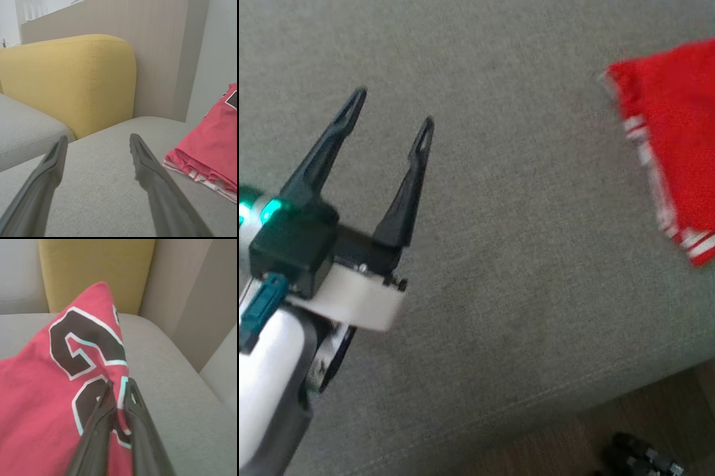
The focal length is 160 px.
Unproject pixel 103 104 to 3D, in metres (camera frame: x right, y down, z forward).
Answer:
(-0.059, -0.055, 0.630)

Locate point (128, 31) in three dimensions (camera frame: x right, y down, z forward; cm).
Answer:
(4.3, -40.6, 77.0)

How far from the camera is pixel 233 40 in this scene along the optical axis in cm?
74.8

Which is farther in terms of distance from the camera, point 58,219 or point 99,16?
point 99,16

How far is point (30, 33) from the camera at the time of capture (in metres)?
1.32

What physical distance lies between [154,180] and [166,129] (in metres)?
0.48

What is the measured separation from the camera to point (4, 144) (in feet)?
1.45

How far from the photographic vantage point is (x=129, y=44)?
71.4 cm

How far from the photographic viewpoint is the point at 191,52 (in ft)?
2.45

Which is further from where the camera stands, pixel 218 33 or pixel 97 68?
pixel 218 33

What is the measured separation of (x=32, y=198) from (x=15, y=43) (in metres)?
2.02

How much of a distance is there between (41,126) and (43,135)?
56 millimetres

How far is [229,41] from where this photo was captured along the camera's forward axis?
0.76m

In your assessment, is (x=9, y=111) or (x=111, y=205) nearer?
(x=111, y=205)

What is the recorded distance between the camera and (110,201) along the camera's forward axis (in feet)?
0.78

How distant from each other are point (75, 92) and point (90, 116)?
0.11 metres

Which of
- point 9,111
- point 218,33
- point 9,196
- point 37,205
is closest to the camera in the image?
point 37,205

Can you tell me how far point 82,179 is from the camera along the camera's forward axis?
0.28 meters

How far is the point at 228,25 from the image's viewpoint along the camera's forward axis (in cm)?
74.4

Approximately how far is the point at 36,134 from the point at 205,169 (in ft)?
1.61

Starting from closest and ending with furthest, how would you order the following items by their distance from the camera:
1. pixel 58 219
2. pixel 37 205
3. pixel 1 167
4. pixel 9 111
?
pixel 37 205 → pixel 58 219 → pixel 1 167 → pixel 9 111

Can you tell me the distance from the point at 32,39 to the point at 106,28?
2.847 ft

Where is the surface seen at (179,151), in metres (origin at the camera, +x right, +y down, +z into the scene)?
(0.113, 0.061, 0.312)
